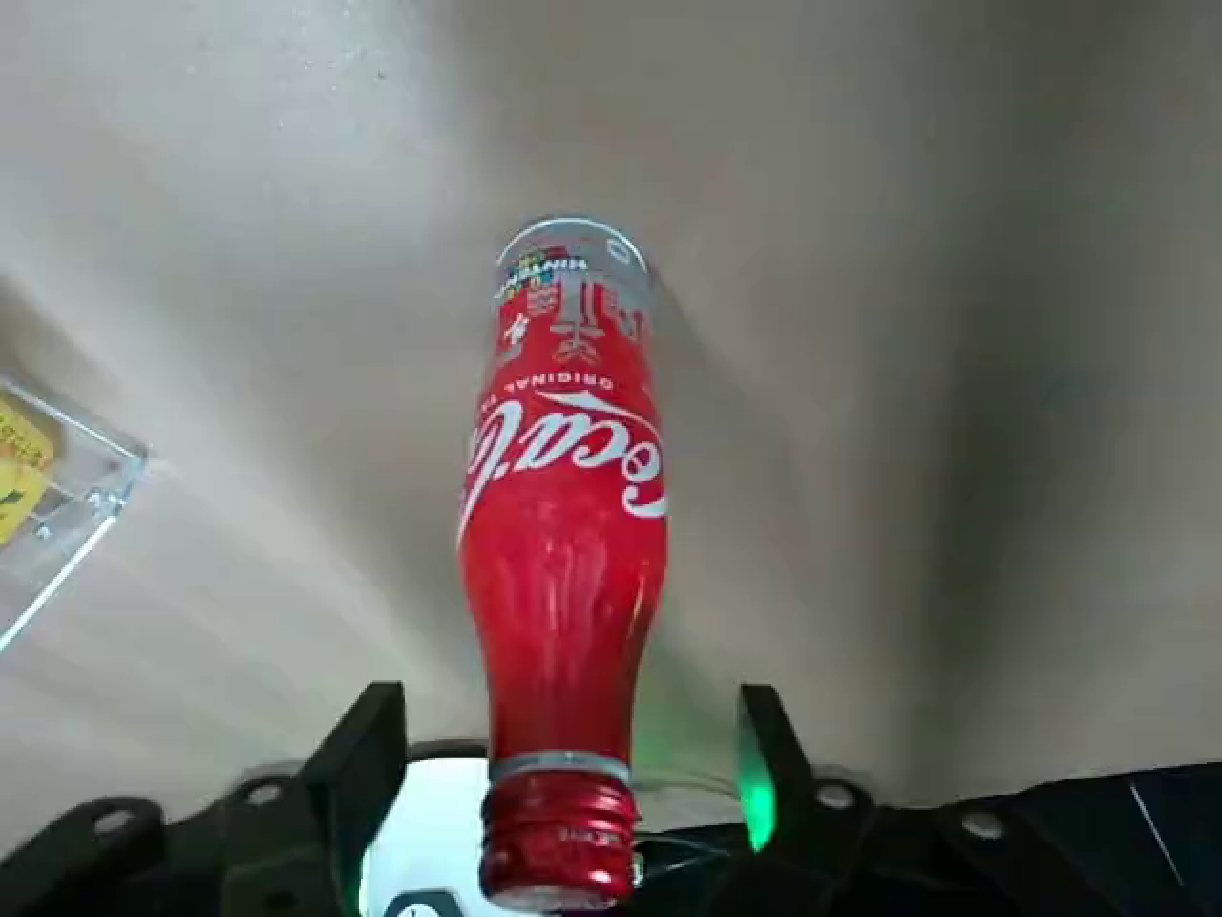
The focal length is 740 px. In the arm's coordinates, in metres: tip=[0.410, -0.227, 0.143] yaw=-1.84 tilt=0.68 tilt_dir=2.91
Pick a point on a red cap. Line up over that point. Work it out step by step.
Red cap: at (558, 841)
Where the gripper would land: (583, 307)
Offset right in the image ≈ -0.002 m
Offset up in the image ≈ 0.013 m (measured parallel to the ground, though from here the point appears below the landing spot)
Image right, in the arm's axes = (cos(yaw), sin(yaw)) = (cos(-1.84), sin(-1.84)) = (-0.266, -0.964)
Image up, in the arm's axes = (-sin(yaw), cos(yaw)) = (0.964, -0.266)
Move = offset right × image right + offset up × image up = -0.002 × (-0.266, -0.964) + 0.013 × (0.964, -0.266) = (0.013, -0.002) m
New position = tip + move = (0.410, -0.227) + (0.013, -0.002) = (0.423, -0.229) m
Length of the move = √(0.013² + (-0.002)²) = 0.013 m
Lined up before the move (within 0.02 m)? 0.013 < 0.02, so yes
